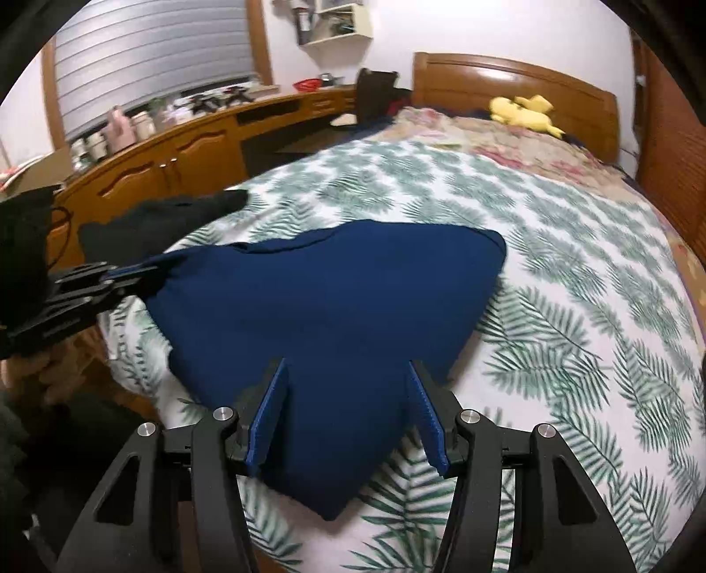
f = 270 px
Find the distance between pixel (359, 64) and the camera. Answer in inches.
Approximately 62.5 inches
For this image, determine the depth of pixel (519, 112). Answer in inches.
Approximately 41.7 inches
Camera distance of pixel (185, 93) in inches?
Approximately 42.7 inches
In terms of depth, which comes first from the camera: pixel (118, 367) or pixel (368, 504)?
Pixel (368, 504)
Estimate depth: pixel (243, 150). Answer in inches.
Approximately 48.2 inches
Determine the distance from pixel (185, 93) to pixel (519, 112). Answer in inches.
Approximately 77.2 inches
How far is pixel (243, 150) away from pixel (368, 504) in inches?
Approximately 59.3 inches
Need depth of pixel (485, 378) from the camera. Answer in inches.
Approximately 8.9 inches
